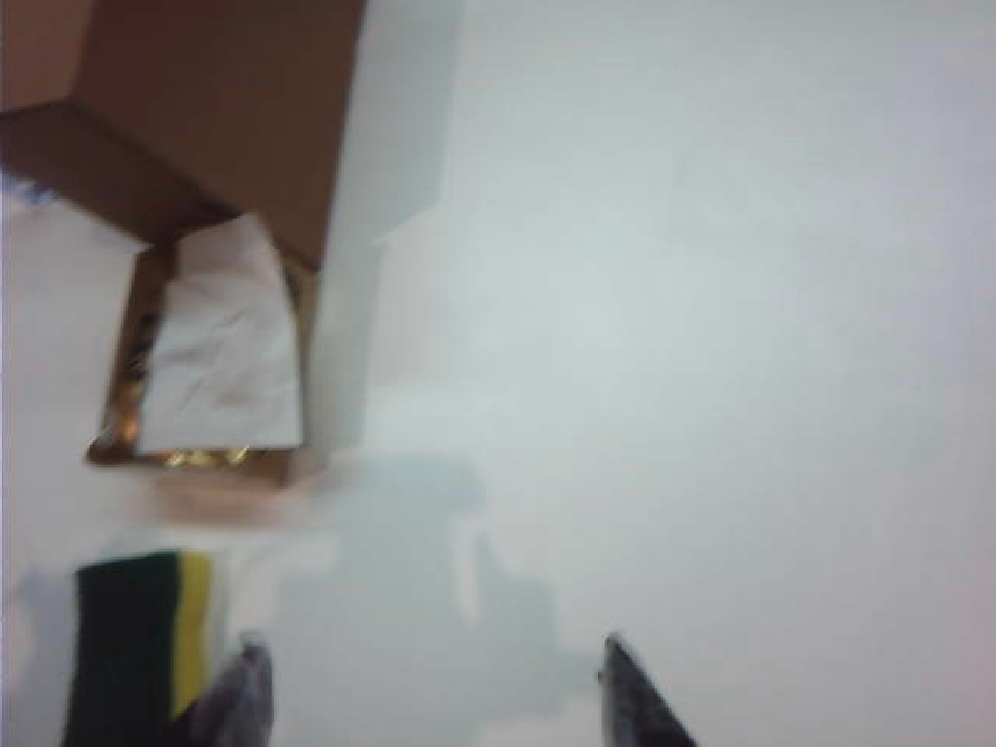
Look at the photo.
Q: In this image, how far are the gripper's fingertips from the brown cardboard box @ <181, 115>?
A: 33.8 cm
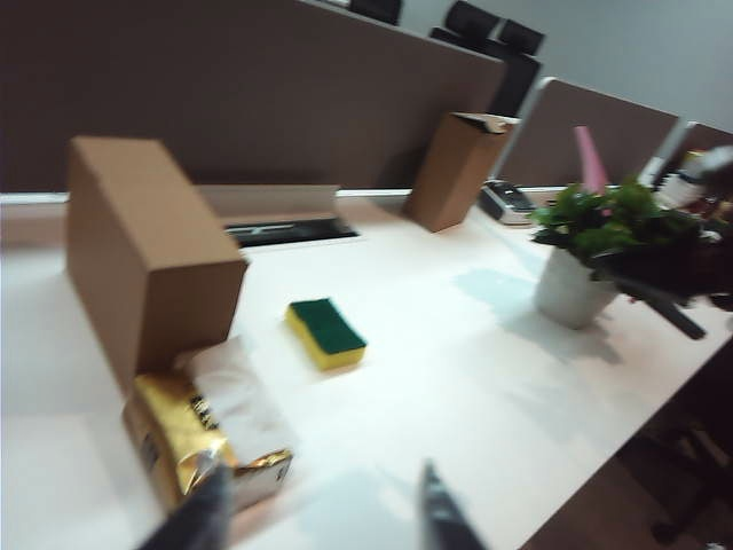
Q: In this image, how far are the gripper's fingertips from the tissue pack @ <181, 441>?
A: 39.2 cm
